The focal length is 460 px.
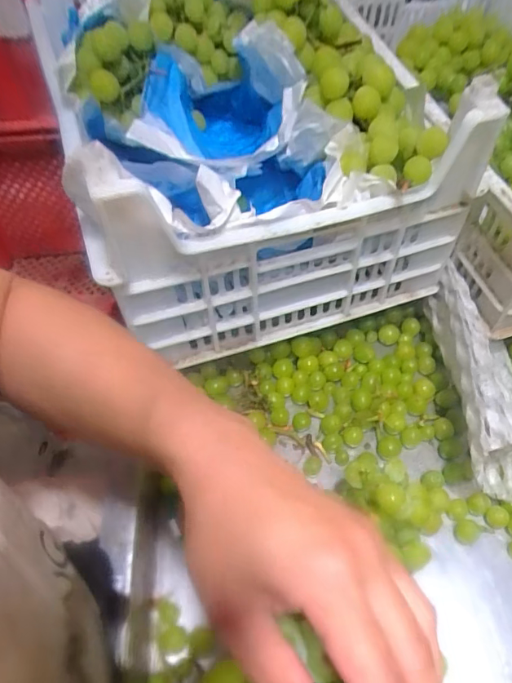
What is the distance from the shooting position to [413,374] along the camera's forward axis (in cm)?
59.2

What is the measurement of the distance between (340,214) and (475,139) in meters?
0.129

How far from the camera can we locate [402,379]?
1.925 feet

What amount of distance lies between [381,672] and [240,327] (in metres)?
0.409

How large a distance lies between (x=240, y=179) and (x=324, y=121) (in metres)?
0.122

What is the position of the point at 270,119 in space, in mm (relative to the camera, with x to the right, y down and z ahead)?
(24, -308, 703)

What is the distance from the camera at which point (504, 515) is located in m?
0.469

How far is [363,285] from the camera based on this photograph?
540 mm

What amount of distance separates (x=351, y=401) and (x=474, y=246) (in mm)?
233

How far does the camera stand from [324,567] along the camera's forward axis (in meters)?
0.153

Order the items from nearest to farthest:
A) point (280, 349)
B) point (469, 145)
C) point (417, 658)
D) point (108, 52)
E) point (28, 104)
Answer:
point (417, 658) → point (469, 145) → point (280, 349) → point (108, 52) → point (28, 104)

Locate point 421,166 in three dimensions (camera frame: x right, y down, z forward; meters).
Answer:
(0.153, -0.158, 0.438)

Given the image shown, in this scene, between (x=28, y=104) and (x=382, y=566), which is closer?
(x=382, y=566)

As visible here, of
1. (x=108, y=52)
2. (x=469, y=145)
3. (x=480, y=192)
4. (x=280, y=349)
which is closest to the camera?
(x=469, y=145)

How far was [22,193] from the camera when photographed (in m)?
0.990

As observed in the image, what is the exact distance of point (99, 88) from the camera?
0.639m

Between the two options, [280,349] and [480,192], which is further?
[280,349]

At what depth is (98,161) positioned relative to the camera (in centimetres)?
35.5

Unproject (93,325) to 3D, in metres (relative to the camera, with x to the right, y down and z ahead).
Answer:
(-0.093, -0.007, 0.281)

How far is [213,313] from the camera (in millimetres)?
504

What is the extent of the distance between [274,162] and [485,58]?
406 millimetres

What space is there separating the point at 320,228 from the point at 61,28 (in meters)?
0.557

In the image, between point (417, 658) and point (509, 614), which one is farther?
point (509, 614)
